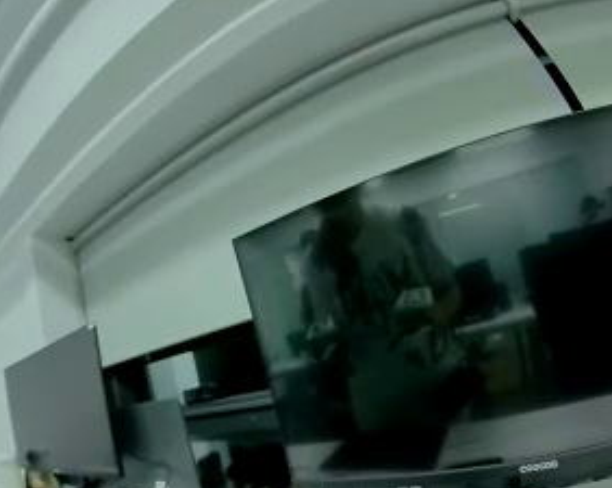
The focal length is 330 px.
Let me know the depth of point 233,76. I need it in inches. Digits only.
35.1
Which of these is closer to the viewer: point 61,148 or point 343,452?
point 343,452
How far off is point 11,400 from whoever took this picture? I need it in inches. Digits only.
26.8
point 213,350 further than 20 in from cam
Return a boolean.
true
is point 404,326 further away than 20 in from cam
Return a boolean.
false
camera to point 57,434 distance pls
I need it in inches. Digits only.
22.5
